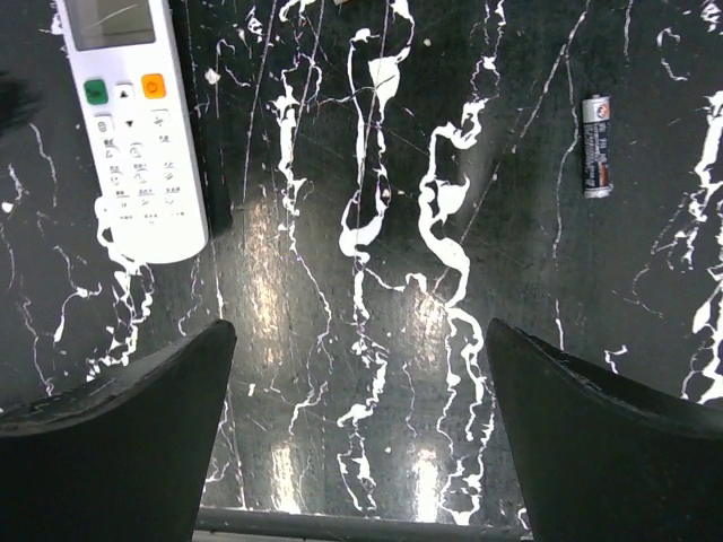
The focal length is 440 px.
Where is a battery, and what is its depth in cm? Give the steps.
Location: (595, 107)
Edges: (595, 95), (598, 196)
Size in pixels = sqrt((598 - 595)^2 + (196 - 95)^2) = 101 px
Physical size ≈ 4.3 cm
Distance = focal length * physical size / size in pixels = 440 * 4.3 / 101 = 18.7 cm
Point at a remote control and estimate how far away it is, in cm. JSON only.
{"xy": [119, 40], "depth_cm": 18.3}
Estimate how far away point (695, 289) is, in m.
0.212
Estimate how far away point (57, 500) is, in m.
0.065
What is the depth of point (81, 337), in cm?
25.5
